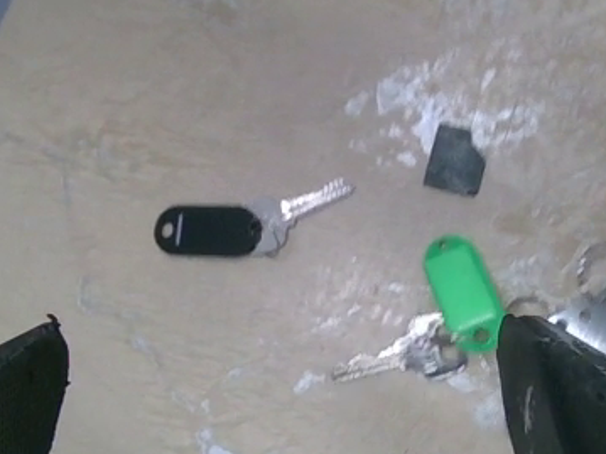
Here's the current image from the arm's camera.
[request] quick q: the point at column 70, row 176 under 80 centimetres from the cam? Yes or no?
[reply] Yes.
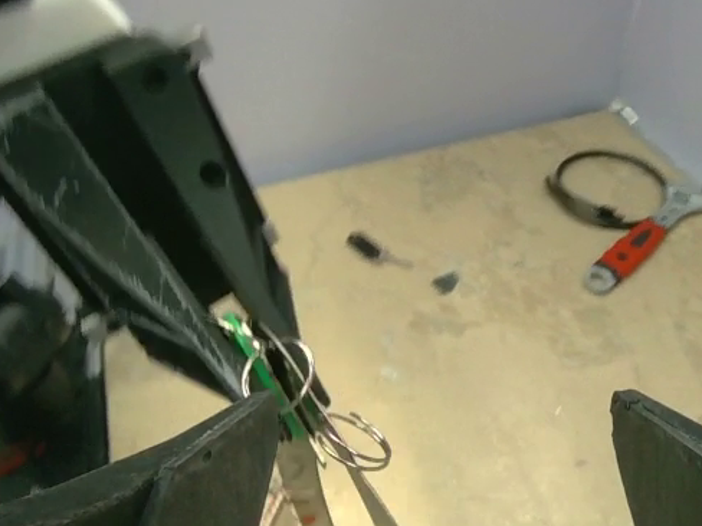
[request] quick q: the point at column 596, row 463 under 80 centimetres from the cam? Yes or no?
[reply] Yes.
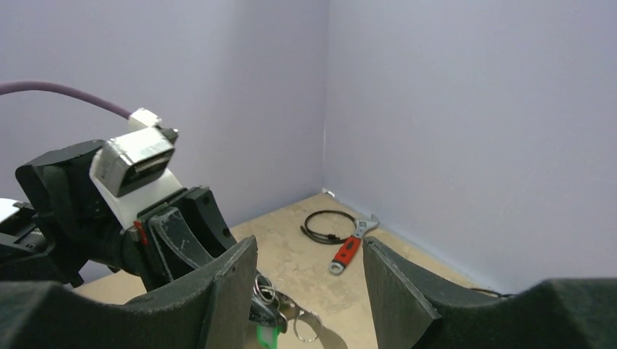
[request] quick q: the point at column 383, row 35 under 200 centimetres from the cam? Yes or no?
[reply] Yes.
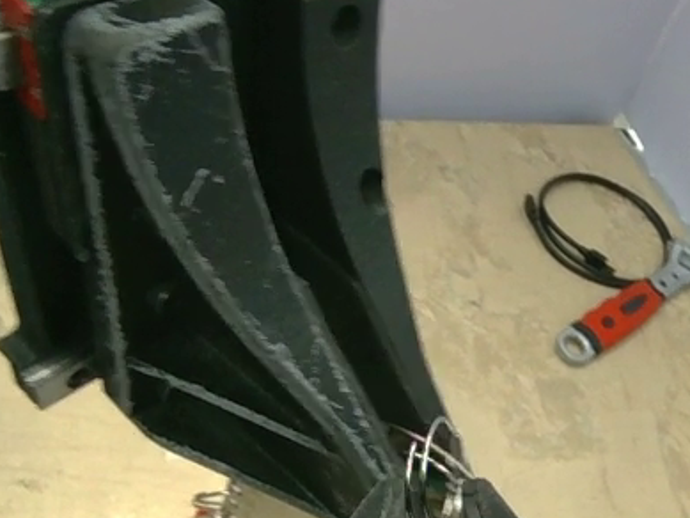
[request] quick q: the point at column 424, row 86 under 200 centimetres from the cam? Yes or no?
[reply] Yes.
